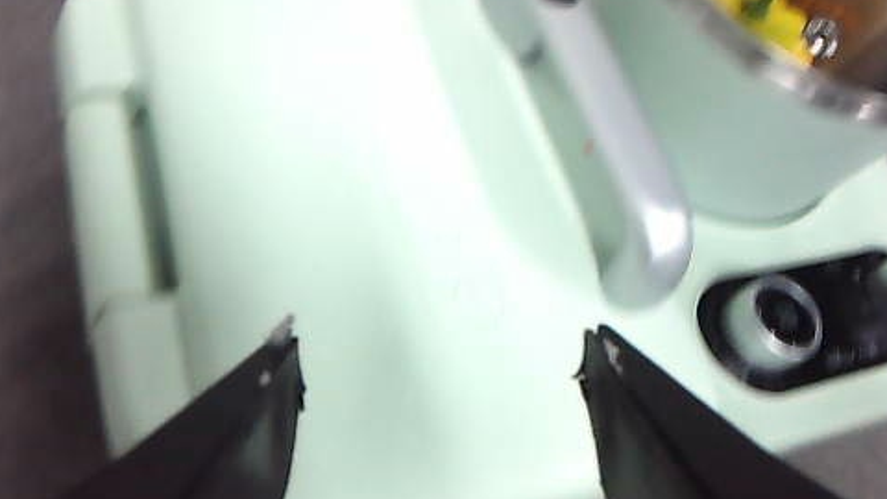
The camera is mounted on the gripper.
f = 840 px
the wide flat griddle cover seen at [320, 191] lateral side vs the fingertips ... left
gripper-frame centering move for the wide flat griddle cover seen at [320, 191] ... 4.2 cm to the left and 3.7 cm down
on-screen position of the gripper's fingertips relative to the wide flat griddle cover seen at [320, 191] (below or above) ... below
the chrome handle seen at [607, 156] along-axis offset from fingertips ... 15.8 cm
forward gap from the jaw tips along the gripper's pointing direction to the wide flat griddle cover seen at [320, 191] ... 14.8 cm
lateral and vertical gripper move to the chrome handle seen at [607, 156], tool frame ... 5.3 cm to the right and 2.8 cm down
